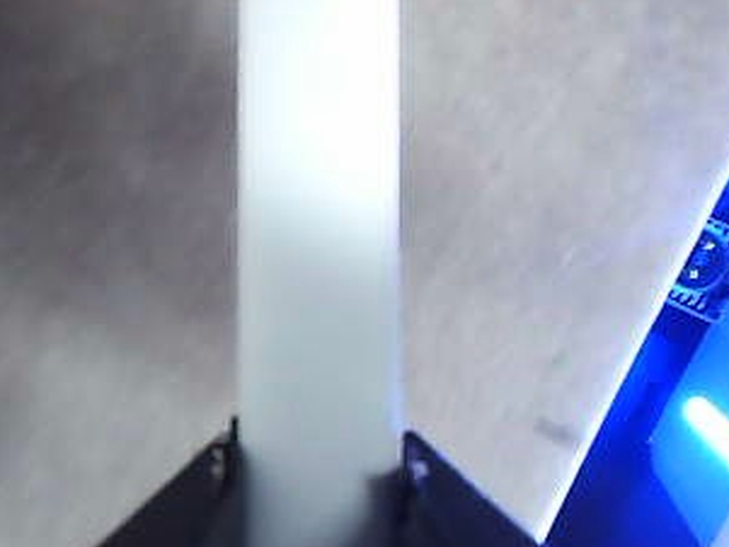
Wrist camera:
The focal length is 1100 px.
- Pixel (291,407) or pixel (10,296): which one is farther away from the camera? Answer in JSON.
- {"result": "pixel (10,296)"}
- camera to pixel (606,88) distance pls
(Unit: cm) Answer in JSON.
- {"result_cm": 23.4}
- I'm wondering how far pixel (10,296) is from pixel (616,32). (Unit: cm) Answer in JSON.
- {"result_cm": 14.2}
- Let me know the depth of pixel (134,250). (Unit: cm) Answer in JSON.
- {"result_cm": 23.8}
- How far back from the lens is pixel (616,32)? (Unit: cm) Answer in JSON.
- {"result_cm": 23.3}
